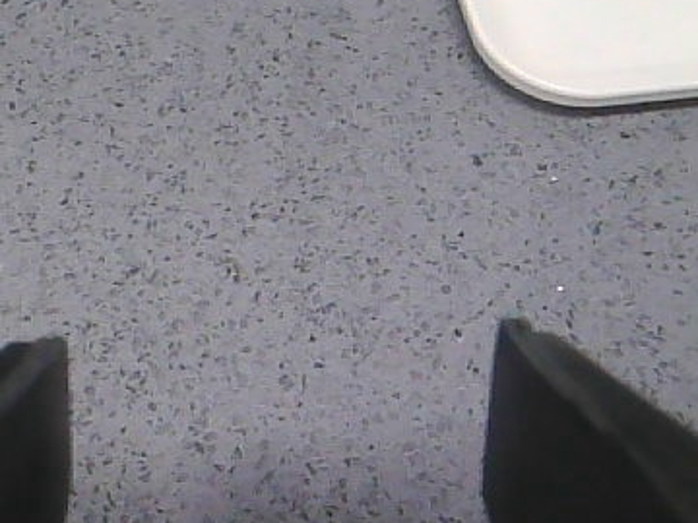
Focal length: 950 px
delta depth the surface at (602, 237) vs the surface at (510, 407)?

The surface at (602, 237) sits 179 millimetres further back.

